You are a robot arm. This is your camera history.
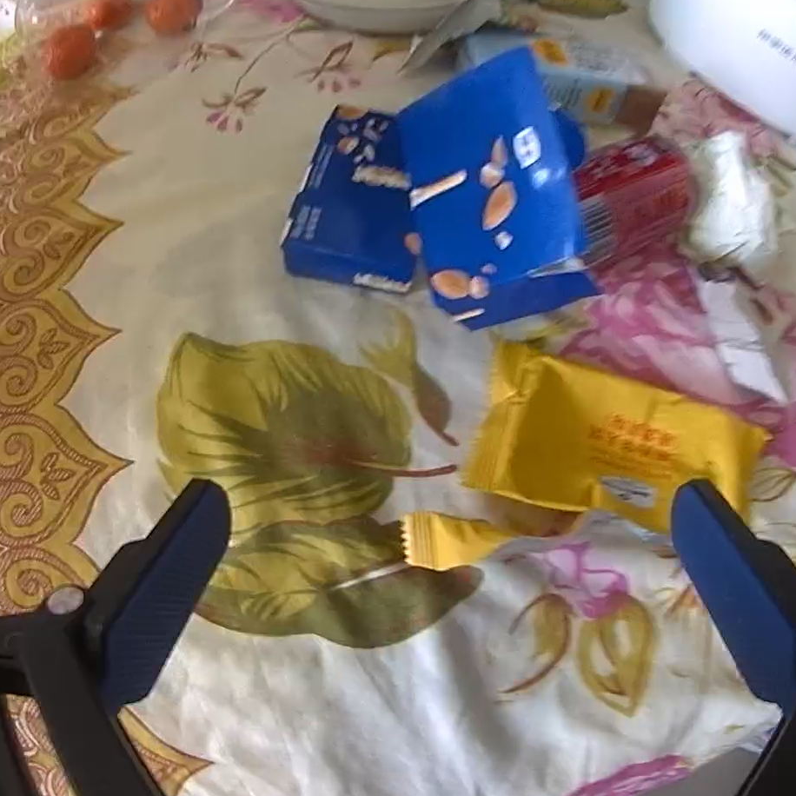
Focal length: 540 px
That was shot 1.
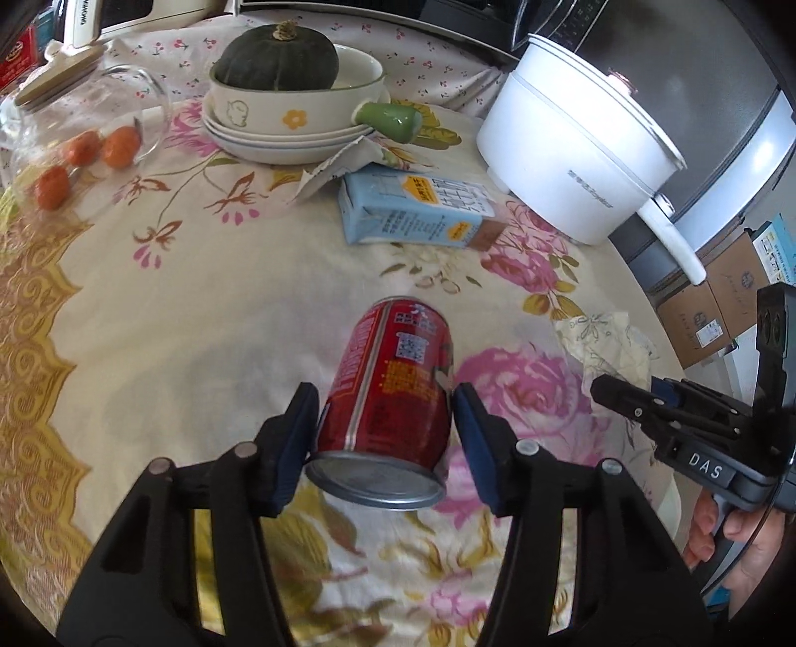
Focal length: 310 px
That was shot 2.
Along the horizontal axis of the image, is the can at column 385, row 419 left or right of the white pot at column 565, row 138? left
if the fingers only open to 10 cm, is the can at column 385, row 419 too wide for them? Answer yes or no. no
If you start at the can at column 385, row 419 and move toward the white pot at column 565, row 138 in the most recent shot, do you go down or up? up
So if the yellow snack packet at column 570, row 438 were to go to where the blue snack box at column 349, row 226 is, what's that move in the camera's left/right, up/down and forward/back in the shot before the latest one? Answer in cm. 8.8 cm left / 8.5 cm up / 1.5 cm forward
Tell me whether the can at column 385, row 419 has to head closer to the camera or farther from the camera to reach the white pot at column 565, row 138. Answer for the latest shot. farther
